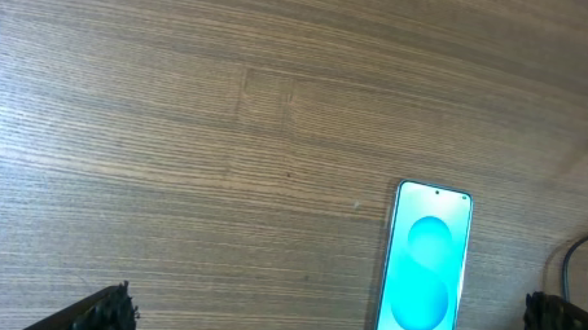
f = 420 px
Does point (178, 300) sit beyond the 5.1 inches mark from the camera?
yes
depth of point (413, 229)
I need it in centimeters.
about 33.6 centimeters
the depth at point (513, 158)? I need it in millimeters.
about 369 millimeters
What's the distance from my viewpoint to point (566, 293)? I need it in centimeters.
about 36.7 centimeters
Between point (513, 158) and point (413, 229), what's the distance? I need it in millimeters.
about 125 millimeters
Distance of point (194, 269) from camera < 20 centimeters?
no
